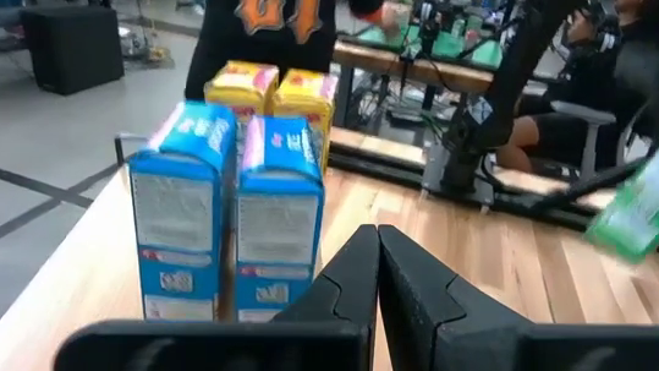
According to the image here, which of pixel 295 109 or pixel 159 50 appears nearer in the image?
pixel 295 109

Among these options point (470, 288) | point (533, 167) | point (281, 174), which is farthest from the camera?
point (533, 167)

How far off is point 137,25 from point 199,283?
5307 mm

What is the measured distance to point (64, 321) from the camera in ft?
1.343

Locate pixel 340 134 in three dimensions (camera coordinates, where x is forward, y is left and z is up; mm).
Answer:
(875, -25, 114)

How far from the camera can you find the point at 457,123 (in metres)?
0.672

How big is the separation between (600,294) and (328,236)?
1.283 feet

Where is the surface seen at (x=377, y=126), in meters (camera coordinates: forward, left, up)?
(2.637, -0.320, 0.394)

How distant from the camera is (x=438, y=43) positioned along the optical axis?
184.5 cm

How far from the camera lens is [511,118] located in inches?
24.18

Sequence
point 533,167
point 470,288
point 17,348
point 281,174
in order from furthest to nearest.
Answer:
point 533,167
point 17,348
point 281,174
point 470,288

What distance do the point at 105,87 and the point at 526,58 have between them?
349.5cm

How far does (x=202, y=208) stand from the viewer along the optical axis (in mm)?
191

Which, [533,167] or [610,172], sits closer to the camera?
[610,172]

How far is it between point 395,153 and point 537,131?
123.2cm

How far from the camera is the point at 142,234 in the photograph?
19.8 cm

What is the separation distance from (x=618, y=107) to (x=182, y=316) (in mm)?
1913

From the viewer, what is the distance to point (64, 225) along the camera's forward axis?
181.5 cm

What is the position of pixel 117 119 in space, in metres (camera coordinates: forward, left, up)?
(2.816, 1.486, 0.466)

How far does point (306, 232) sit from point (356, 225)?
42.4cm

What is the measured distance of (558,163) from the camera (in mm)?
1749

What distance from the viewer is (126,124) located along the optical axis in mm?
2757

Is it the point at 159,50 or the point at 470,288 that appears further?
the point at 159,50
